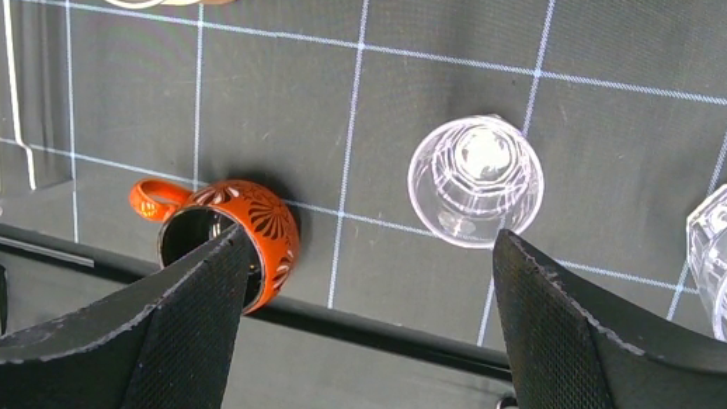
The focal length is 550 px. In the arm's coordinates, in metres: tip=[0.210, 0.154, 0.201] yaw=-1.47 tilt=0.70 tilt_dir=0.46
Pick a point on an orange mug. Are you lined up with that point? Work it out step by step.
Orange mug: at (232, 204)
Going straight down, the gripper lands at: (463, 135)
Gap right in the image: about -0.129 m
Gap up in the image: about -0.042 m
Image right, in the arm's axes = (cos(yaw), sin(yaw)) = (cos(-1.47), sin(-1.47)) = (0.101, -0.995)
Image up, in the arm's axes = (-sin(yaw), cos(yaw)) = (0.995, 0.101)
Move = gap right * image right + gap up * image up = -0.129 * (0.101, -0.995) + (-0.042) * (0.995, 0.101) = (-0.055, 0.124) m
New position = tip + move = (0.210, 0.154) + (-0.055, 0.124) = (0.155, 0.278) m
Length of the move = sqrt((-0.055)^2 + 0.124^2) = 0.136 m
Lined up (within 0.02 m)? 0.136 >= 0.02, so no
